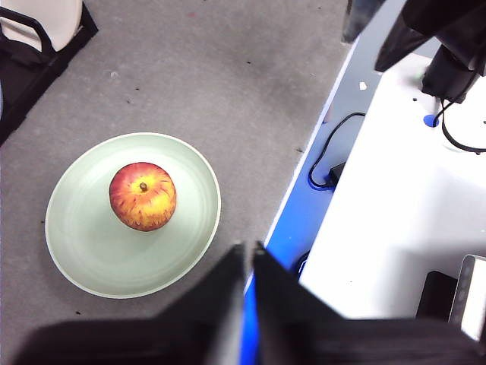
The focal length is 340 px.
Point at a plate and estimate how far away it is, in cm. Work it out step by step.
Location: (112, 260)
Edge pixels: (51, 256), (214, 174)
Span in pixels = sqrt((214 - 51)^2 + (256 - 174)^2) = 182 px
Physical span: about 20.1 cm
Distance = focal length * physical span / span in pixels = 340 * 20.1 / 182 = 37.5 cm
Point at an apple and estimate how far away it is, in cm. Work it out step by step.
Location: (142, 189)
Edge pixels: (142, 162), (142, 230)
Span in pixels = 230 - 162 = 68 px
Physical span: about 7.7 cm
Distance = focal length * physical span / span in pixels = 340 * 7.7 / 68 = 38.5 cm
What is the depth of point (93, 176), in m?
0.427
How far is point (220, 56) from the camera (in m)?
0.508
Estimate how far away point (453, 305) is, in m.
0.324
